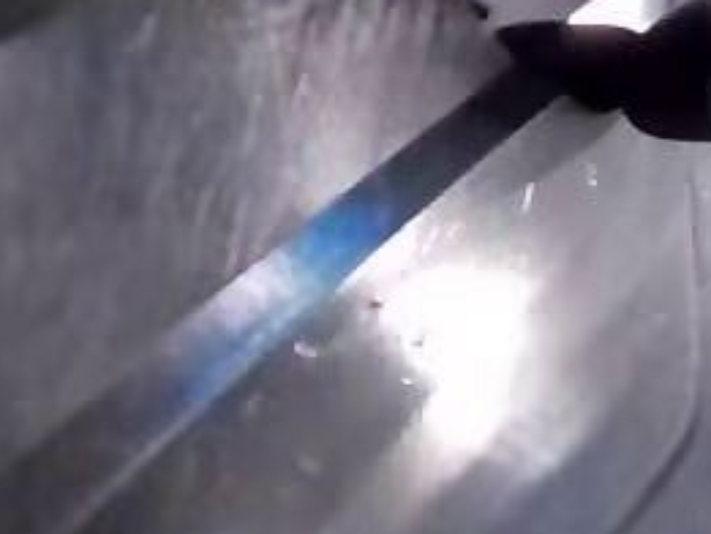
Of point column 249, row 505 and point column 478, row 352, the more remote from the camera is point column 478, row 352.
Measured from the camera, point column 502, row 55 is 12.5 centimetres away.
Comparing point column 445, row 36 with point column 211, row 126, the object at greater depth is point column 445, row 36.
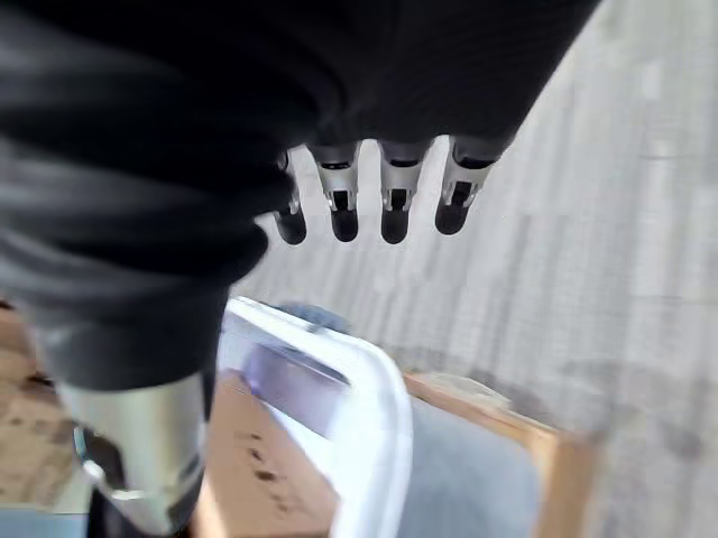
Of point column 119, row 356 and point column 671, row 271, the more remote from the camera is point column 671, row 271.
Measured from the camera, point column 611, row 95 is 75.9 centimetres away.
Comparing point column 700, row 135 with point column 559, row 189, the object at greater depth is point column 559, row 189.
